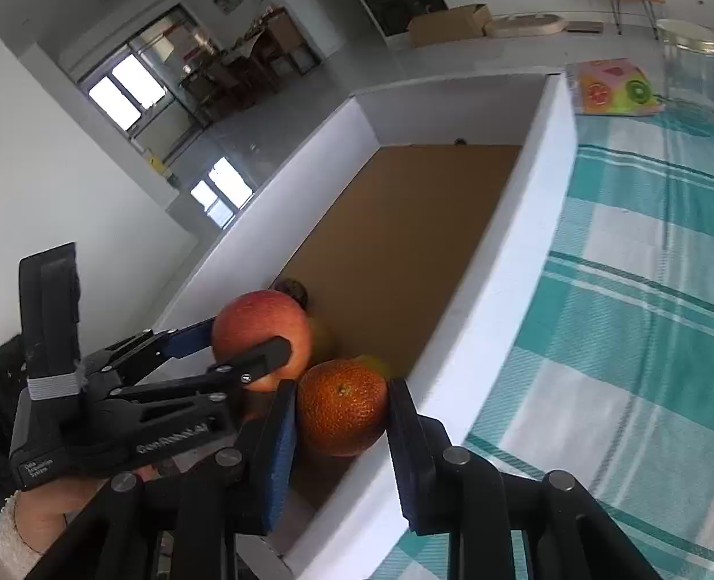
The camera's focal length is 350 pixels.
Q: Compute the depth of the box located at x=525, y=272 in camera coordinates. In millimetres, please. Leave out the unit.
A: 236
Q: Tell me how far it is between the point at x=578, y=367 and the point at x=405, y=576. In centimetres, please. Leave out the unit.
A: 19
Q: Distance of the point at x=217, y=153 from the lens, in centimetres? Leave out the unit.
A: 322
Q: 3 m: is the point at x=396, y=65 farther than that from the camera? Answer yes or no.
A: no
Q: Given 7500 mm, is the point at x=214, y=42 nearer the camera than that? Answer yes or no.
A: yes
